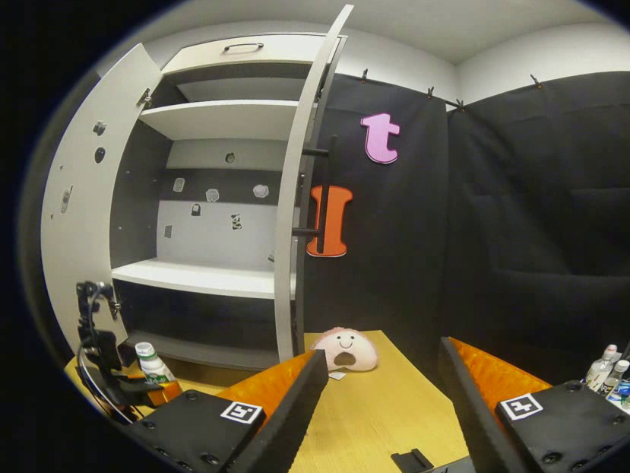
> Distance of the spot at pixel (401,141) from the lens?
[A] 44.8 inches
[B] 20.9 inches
[A]
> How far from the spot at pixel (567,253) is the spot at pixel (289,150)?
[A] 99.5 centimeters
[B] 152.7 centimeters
[A]
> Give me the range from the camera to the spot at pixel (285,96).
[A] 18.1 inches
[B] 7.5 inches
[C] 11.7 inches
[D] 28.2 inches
[D]
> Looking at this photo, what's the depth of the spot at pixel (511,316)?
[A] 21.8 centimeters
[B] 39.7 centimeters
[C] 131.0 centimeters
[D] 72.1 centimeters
[D]
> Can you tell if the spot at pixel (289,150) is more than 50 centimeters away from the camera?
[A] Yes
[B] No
[B]
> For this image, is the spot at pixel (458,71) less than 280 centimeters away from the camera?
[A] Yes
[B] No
[A]
